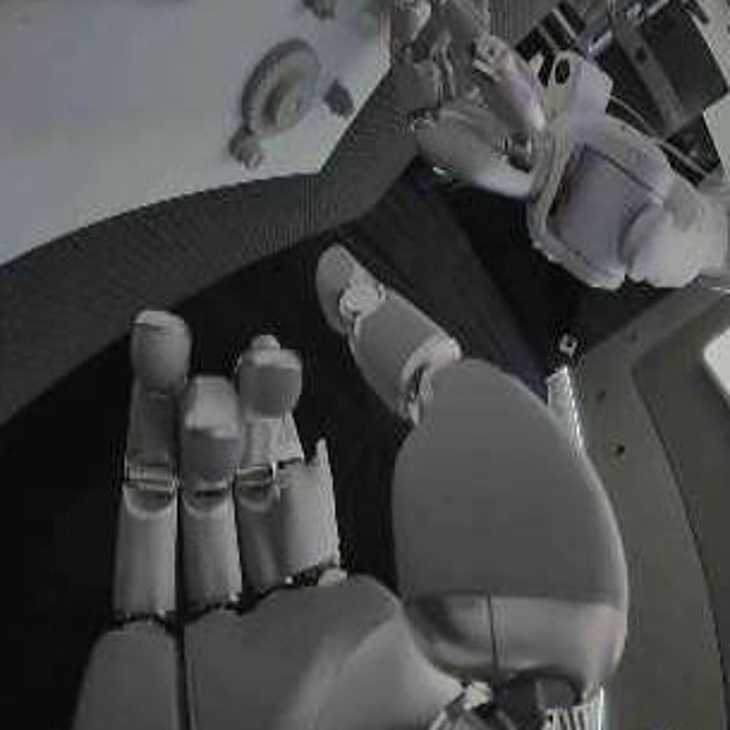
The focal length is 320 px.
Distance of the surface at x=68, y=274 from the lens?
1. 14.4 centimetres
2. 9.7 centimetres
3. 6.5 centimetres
1
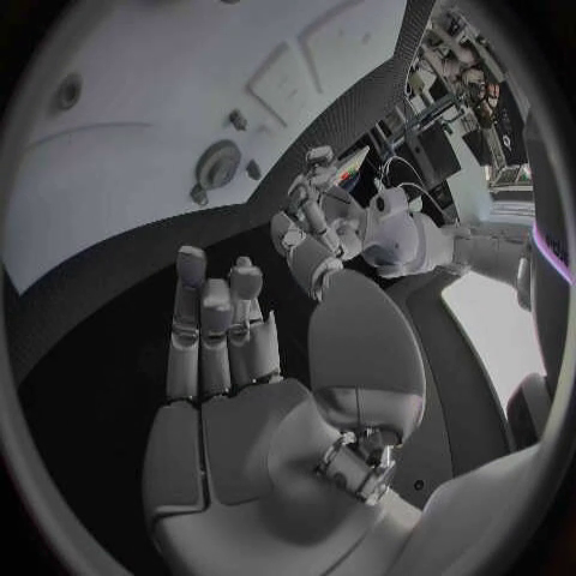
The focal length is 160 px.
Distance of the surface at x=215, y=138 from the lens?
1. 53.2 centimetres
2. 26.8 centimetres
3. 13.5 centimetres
3
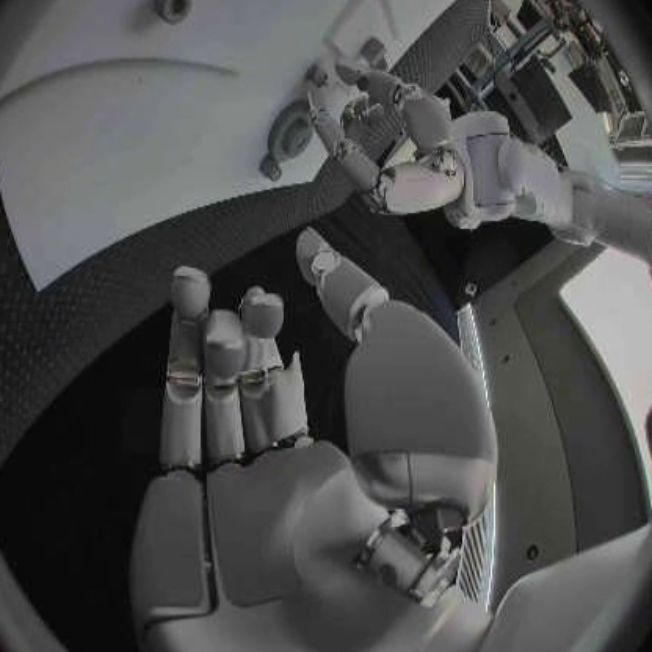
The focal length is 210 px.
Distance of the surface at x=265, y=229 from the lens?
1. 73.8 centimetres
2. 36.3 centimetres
2
